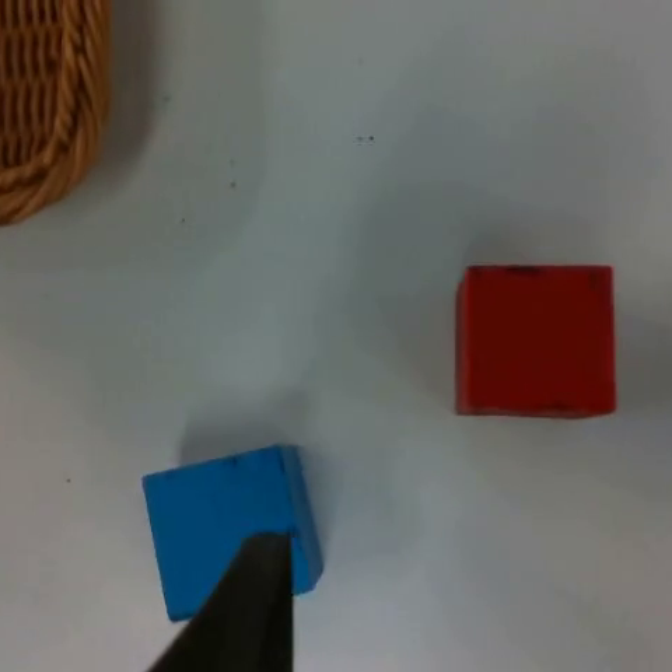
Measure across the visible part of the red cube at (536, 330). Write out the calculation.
True span ≈ 5.1 cm
Edge pixels: (536, 265), (536, 416)
Apparent span = 416 - 265 = 151 px
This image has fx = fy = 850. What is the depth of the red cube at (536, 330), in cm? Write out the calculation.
Depth = focal length × true span / apparent span = 850 × 5.1 / 151 = 28.7 cm
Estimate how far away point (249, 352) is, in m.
0.341
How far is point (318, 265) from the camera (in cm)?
34.3
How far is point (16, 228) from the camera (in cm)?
35.4
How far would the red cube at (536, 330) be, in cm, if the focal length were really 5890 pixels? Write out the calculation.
Depth = focal length × true span / apparent span = 5890 × 5.1 / 151 = 198.9 cm
